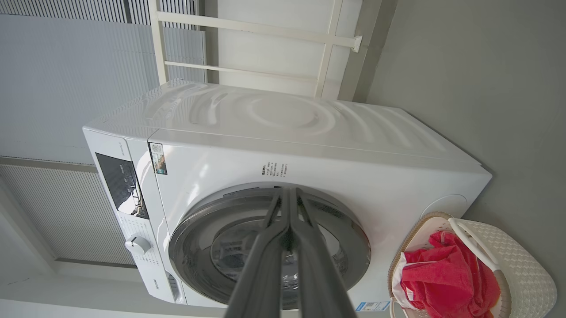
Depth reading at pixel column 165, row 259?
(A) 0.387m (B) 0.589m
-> B
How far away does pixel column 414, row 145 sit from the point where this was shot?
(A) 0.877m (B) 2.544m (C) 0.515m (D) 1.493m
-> C
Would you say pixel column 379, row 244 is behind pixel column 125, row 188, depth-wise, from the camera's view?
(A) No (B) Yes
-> B
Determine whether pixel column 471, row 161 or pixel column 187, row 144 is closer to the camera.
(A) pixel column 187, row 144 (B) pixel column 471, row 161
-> A
